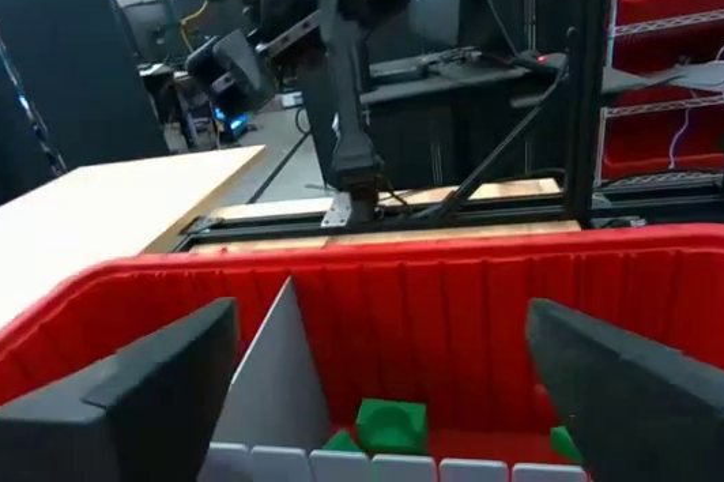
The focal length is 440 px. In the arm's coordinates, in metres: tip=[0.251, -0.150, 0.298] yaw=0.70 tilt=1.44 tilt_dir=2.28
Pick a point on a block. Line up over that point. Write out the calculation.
Block: pixel (389, 421)
Spot straight below the gripper: below the image
Offset right in the image ≈ -0.001 m
Offset up in the image ≈ 0.197 m
Image right, in the arm's axes = (cos(yaw), sin(yaw)) = (cos(0.70), sin(0.70)) = (0.765, 0.644)
Image up, in the arm's axes = (-sin(yaw), cos(yaw)) = (-0.644, 0.765)
Move = offset right × image right + offset up × image up = -0.001 × (0.765, 0.644) + 0.197 × (-0.644, 0.765) = (-0.128, 0.150) m
Target = tip + move = (0.251, -0.150) + (-0.128, 0.150) = (0.123, 0.000) m
Length of the move = √((-0.128)² + 0.150²) = 0.197 m
Lined up before moving (within 0.02 m)? 0.197 ≥ 0.02, so no
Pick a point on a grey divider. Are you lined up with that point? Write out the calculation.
Grey divider: pixel (275, 411)
Spot straight below the gripper: below the image
Offset right in the image ≈ -0.085 m
Offset up in the image ≈ 0.145 m
Image right, in the arm's axes = (cos(yaw), sin(yaw)) = (cos(0.70), sin(0.70)) = (0.765, 0.644)
Image up, in the arm's axes = (-sin(yaw), cos(yaw)) = (-0.644, 0.765)
Move = offset right × image right + offset up × image up = -0.085 × (0.765, 0.644) + 0.145 × (-0.644, 0.765) = (-0.158, 0.056) m
Target = tip + move = (0.251, -0.150) + (-0.158, 0.056) = (0.093, -0.094) m
Length of the move = √((-0.158)² + 0.056²) = 0.168 m
Lined up (within 0.02 m)? 0.168 ≥ 0.02, so no
